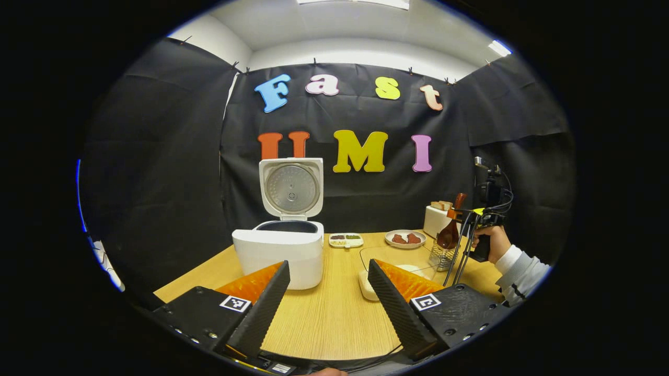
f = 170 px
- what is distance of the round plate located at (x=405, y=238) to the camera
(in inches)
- Somewhere near 26.5 in.
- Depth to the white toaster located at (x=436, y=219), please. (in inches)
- 25.1 in or so.
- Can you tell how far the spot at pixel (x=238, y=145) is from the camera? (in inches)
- About 33.4 in.
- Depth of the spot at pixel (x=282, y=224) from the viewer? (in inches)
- It's roughly 21.1 in from the lens.
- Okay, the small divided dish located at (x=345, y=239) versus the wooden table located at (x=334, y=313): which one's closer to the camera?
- The wooden table, by the look of it.
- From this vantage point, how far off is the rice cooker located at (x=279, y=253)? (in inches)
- Estimated at 12.0 in.
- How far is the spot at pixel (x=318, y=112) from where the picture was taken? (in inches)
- Approximately 34.7 in.
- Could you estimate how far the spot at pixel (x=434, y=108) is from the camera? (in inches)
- 33.5 in.
